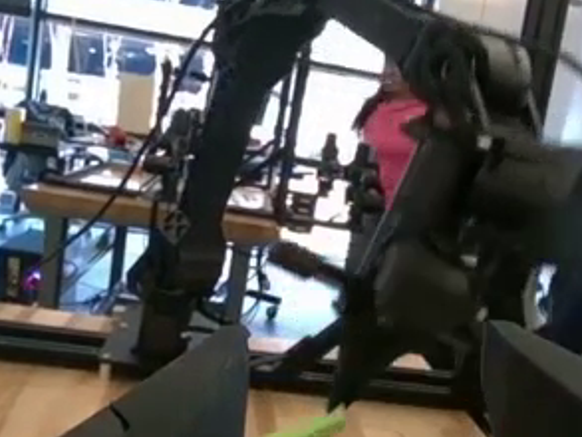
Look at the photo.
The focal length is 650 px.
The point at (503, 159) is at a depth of 0.41 m.
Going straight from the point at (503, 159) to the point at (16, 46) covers 4.02 m.
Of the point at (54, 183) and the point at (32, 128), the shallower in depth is the point at (54, 183).
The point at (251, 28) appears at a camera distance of 0.60 m.
